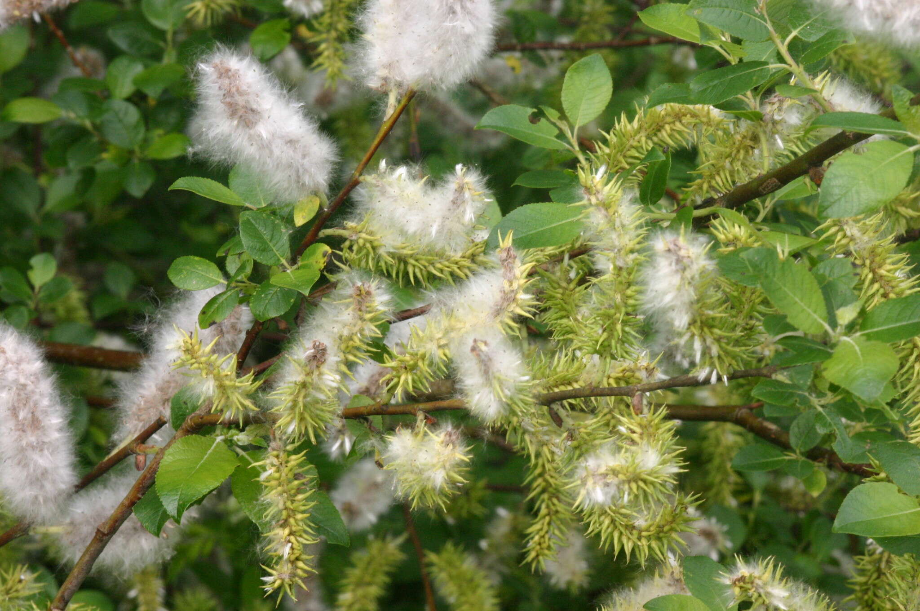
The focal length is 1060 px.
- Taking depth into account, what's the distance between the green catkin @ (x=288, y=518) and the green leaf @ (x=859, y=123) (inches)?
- The distance separating the green catkin @ (x=288, y=518) and the green leaf @ (x=859, y=123) is roughly 8.0 in.
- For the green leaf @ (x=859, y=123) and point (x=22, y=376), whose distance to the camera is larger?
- Between the green leaf @ (x=859, y=123) and point (x=22, y=376), the more distant from the lens is point (x=22, y=376).
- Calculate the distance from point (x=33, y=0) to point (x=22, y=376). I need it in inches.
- The distance separating point (x=33, y=0) and point (x=22, y=376) is roughly 7.3 in.
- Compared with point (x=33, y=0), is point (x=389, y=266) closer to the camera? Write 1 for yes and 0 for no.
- 1
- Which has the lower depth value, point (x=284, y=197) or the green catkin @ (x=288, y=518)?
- Weighing point (x=284, y=197) against the green catkin @ (x=288, y=518) for camera distance, the nearer is the green catkin @ (x=288, y=518).
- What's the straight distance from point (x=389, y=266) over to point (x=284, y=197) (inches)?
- Measured in 3D, the distance from point (x=389, y=266) to point (x=284, y=197) is 1.8 in.
